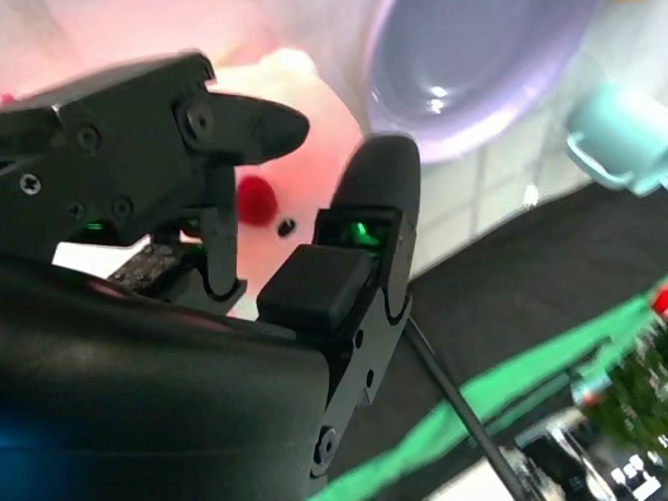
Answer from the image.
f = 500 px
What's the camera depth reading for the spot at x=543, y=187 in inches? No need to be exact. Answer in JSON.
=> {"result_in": 23}
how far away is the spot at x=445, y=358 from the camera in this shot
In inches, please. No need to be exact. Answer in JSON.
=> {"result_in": 33}
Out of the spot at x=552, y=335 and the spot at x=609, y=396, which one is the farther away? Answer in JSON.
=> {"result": "spot at x=609, y=396"}
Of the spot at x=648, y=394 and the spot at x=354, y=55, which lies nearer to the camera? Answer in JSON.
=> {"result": "spot at x=354, y=55"}
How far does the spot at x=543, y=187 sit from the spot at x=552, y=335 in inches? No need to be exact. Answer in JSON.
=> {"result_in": 14}
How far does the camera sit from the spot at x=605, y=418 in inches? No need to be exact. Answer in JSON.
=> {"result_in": 136}
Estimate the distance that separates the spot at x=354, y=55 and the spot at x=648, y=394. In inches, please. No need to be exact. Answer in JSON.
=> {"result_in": 146}
